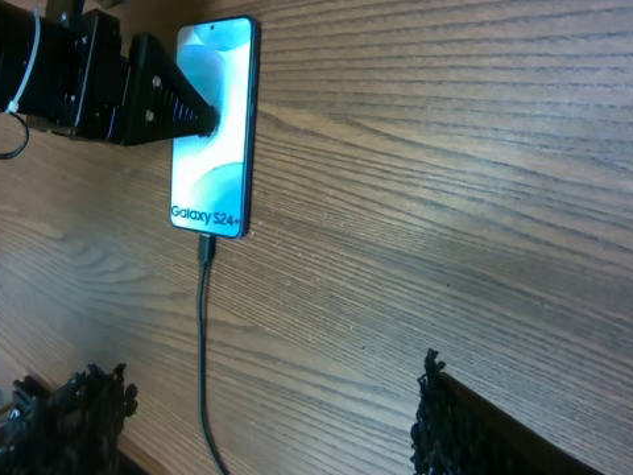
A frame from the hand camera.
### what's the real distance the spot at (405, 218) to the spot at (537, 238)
7.0 centimetres

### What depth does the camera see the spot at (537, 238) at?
23.7 centimetres

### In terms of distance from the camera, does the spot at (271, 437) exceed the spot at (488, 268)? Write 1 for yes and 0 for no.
1

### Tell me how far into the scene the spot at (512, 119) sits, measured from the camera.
23.5 centimetres

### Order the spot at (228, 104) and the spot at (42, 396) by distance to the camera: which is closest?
the spot at (228, 104)

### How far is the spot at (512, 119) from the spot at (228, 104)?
18.3 centimetres

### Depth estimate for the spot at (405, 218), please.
26.7 centimetres

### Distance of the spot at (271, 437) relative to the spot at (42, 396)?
31.8 centimetres

